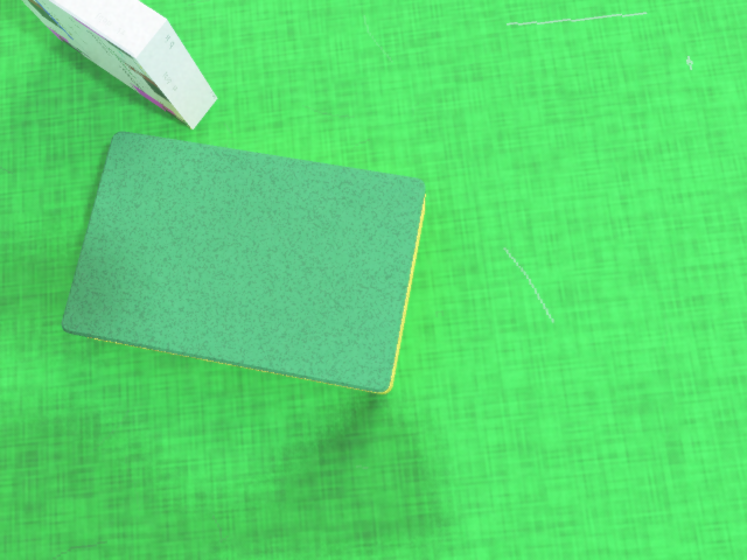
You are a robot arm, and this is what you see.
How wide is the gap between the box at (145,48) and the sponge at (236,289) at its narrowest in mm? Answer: 14 millimeters
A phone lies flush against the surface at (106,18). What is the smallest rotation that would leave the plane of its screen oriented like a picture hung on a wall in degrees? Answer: 90°
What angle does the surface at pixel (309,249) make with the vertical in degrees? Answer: 90°
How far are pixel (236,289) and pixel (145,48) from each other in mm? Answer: 80 millimeters
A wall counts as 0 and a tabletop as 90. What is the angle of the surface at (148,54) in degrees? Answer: 0°
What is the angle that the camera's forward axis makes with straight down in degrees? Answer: 11°
